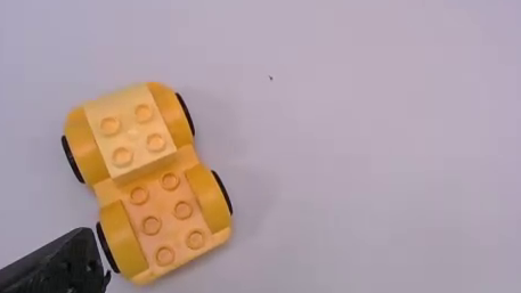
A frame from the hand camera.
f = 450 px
Question: Is the wheel at column 66, row 147 rightward of where the gripper currently is?
Answer: No

Question: If the end effector travels 5 cm straight along where it's pointed, does it stop short of the wheel at column 66, row 147?
Answer: Yes

